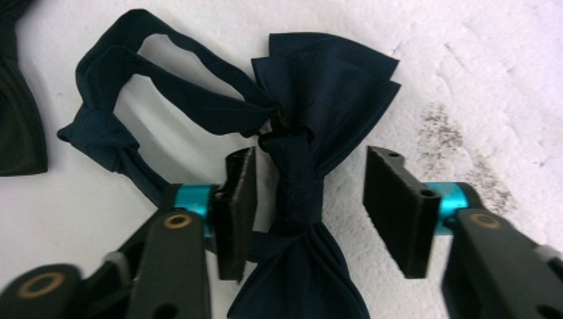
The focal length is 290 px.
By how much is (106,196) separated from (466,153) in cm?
14.5

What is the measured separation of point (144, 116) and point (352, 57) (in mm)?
82

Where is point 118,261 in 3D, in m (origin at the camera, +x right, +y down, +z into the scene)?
(-0.035, 0.022, 0.061)

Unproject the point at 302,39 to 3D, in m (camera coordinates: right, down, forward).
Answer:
(0.007, -0.038, 0.091)

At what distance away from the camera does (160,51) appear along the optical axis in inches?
4.43

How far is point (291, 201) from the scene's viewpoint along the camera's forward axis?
8.7cm

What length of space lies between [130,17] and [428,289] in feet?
0.48

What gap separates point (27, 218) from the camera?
0.390ft

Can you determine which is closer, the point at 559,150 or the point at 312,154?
the point at 312,154

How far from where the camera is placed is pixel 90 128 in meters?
0.09

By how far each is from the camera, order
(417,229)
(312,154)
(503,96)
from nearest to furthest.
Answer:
(417,229) < (312,154) < (503,96)

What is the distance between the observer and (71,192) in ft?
0.39

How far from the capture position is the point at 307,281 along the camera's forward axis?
0.289 feet

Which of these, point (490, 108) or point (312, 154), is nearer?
point (312, 154)

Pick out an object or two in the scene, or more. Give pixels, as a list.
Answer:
- dark navy bow tie (319, 100)

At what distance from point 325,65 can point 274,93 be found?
18 millimetres

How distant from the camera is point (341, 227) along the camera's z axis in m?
0.12

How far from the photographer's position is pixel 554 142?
111 mm
